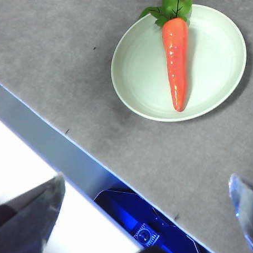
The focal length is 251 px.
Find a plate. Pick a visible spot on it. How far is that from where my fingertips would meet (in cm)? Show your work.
Where the fingertips would meet: at (148, 181), depth ≈ 13.4 cm
Plate: at (217, 62), depth ≈ 37.8 cm
Ahead = object depth - fingertip depth = 37.8 - 13.4 = 24.4 cm
Right of the fingertips ≈ 10.3 cm
Down from the fingertips ≈ -13.2 cm
Total distance = √(ahead² + right² + down²) = √(24.4² + 10.3² + (-13.2)²) = 29.6 cm
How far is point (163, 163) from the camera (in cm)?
35.3
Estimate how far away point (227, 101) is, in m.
0.359
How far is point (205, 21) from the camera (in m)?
0.394
